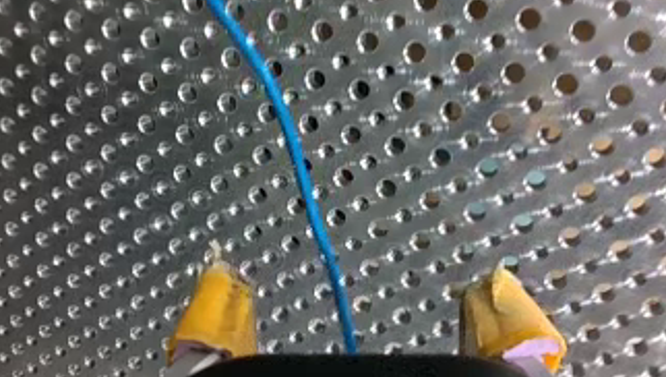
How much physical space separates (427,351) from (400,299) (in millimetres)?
30

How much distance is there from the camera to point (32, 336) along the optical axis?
1.232 ft

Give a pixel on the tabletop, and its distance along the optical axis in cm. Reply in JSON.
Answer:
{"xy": [582, 90], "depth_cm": 24.0}

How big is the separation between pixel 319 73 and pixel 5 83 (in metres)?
0.17

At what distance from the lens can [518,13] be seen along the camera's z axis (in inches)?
9.38

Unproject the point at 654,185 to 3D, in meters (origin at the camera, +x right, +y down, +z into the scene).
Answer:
(0.126, -0.001, 0.243)

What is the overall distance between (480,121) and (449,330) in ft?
0.34

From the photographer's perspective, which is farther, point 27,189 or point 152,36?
point 27,189

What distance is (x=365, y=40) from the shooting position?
0.857 feet

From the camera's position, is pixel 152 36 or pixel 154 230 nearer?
pixel 152 36

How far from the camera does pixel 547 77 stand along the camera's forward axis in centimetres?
24.2

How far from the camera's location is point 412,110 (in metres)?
0.26

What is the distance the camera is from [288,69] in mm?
274

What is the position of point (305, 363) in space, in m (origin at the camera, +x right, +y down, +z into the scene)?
(-0.004, 0.024, 0.084)

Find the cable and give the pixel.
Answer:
(294, 156)

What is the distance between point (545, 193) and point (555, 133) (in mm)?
26

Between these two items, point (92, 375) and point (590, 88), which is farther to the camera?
point (92, 375)

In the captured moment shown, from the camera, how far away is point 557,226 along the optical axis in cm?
25.9

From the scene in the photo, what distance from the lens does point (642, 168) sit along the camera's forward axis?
9.53 inches
